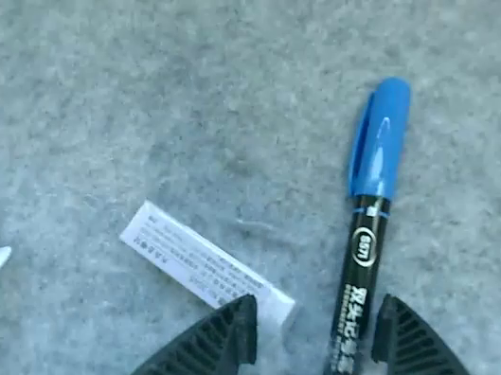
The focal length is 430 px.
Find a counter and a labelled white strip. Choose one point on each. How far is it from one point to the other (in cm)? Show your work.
Counter: pixel (116, 114), depth: about 16.9 cm
Labelled white strip: pixel (202, 268), depth: about 14.4 cm
Difference across the image: about 7.0 cm
Depth difference = 16.9 - 14.4 = 2.5 cm
Distance = sqrt(difference across the image^2 + depth difference^2) = sqrt(7.0^2 + 2.5^2) = 7.4 cm
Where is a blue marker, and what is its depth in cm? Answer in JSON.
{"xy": [364, 257], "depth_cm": 13.1}
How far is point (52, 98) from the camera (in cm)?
17.7
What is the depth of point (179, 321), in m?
0.143
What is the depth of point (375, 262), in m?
0.132
